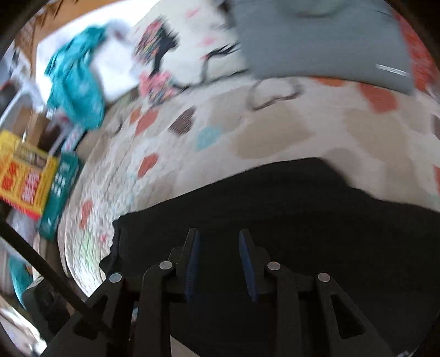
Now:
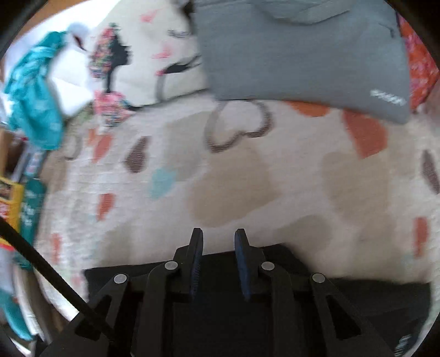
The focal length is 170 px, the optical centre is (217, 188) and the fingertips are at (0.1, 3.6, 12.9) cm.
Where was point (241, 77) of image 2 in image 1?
[273, 58]
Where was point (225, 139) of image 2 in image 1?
[263, 102]
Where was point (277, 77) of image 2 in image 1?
[302, 57]
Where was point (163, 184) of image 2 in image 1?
[208, 138]
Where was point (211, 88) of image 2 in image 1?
[250, 69]
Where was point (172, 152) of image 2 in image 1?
[216, 115]
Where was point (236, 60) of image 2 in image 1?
[269, 45]
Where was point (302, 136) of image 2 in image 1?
[327, 98]
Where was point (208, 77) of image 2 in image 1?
[246, 59]
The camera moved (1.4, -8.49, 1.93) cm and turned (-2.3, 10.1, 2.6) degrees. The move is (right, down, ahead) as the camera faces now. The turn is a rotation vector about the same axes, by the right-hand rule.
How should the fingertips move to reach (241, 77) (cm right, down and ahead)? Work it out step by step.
Match in image 1: (273, 58)
Lens distortion: too large to triangulate
Depth by eye ≈ 22.3 cm
Right of the camera ≈ 3.7 cm
Down from the camera ≈ -17.6 cm
Offset = (right, down, depth) - fingertips = (3.7, -17.6, 22.3) - (0.1, 3.6, 12.9) = (3.6, -21.2, 9.4) cm
Would the fingertips close on that exact spot? no
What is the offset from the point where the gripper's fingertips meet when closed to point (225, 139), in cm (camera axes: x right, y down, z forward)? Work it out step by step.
Match in image 1: (263, 102)
Lens distortion: too large to triangulate
Depth by eye ≈ 22.9 cm
Right of the camera ≈ 1.1 cm
Down from the camera ≈ -6.9 cm
Offset = (right, down, depth) - fingertips = (1.1, -6.9, 22.9) - (0.1, 3.6, 12.9) = (1.0, -10.5, 10.0) cm
Would the fingertips close on that exact spot? no
